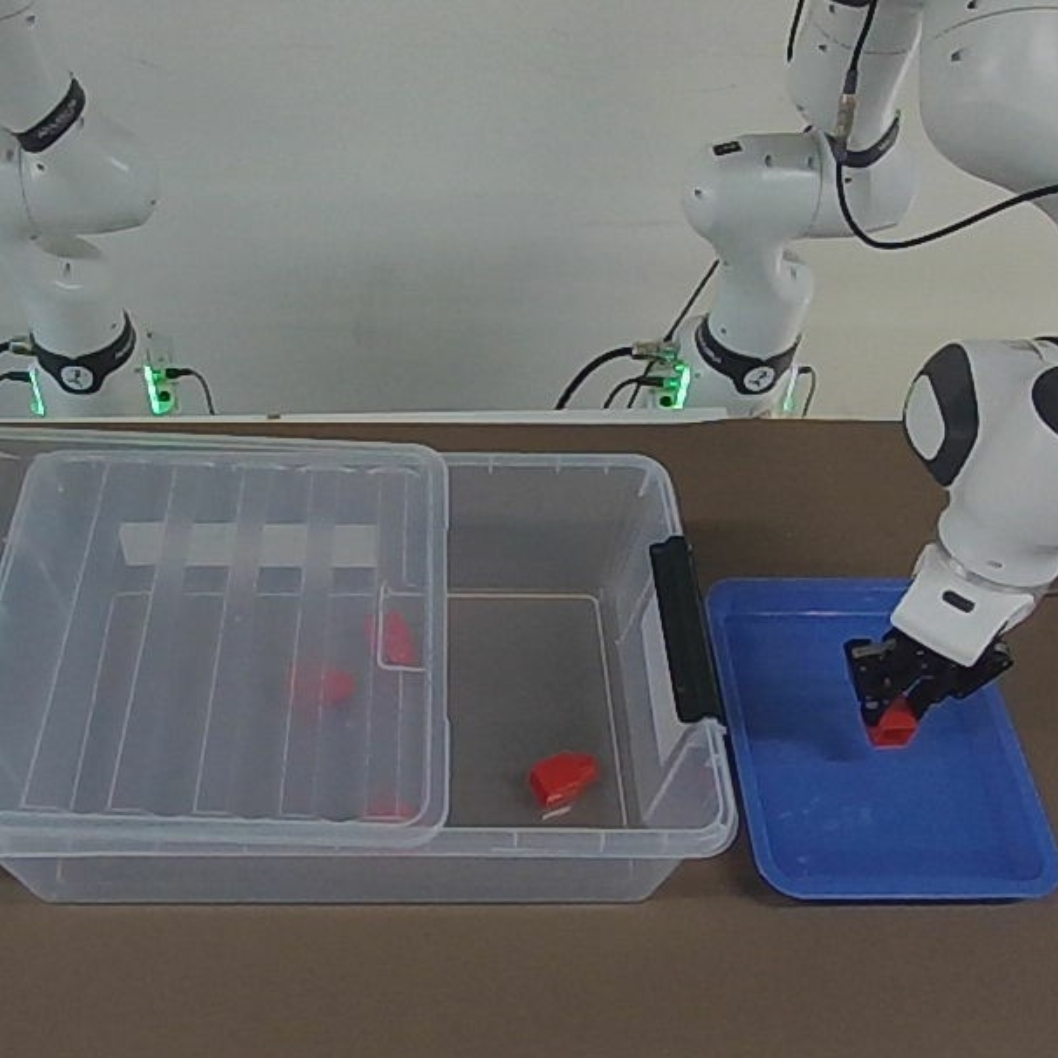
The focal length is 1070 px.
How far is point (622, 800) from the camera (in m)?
0.967
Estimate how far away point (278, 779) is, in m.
0.778
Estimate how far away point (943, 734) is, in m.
1.009
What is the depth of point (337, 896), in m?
0.914
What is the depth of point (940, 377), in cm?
77.5
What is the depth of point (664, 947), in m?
0.896
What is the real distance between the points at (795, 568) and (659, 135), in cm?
84.8
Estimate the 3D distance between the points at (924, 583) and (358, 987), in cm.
53.6
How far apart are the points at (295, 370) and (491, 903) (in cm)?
131.2
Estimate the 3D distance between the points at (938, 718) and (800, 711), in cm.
13.1
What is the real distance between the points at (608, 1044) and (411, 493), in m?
0.486
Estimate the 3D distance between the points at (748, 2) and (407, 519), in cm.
104.4
